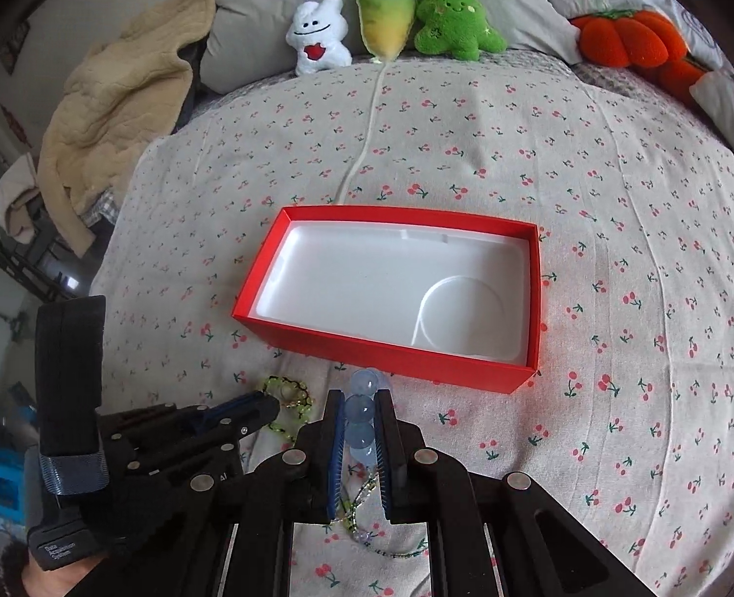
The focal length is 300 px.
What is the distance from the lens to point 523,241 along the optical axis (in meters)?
0.171

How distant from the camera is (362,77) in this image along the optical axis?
0.341 metres

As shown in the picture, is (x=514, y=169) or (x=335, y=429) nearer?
(x=335, y=429)

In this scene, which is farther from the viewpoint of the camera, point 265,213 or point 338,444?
point 265,213

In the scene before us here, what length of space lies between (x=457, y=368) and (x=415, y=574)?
130 millimetres

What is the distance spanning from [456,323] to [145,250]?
42.7 centimetres

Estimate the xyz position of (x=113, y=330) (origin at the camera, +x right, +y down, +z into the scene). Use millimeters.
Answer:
(-334, 34, 293)

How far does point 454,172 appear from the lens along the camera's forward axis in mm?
255

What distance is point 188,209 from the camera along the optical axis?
0.357 metres

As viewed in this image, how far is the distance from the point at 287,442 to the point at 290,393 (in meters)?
0.036

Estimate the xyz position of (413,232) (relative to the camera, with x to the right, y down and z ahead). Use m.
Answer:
(0.030, -0.044, 0.194)

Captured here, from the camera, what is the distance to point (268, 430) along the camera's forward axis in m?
0.190

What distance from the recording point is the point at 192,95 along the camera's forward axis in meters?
0.609

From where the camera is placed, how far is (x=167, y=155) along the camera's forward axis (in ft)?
1.519

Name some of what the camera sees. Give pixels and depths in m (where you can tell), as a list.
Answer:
- red box (388, 355): 0.155 m
- pale blue bead bracelet (361, 414)

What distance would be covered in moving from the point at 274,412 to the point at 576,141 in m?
0.395

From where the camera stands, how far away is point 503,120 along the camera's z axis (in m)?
0.267

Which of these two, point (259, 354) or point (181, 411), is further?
point (259, 354)
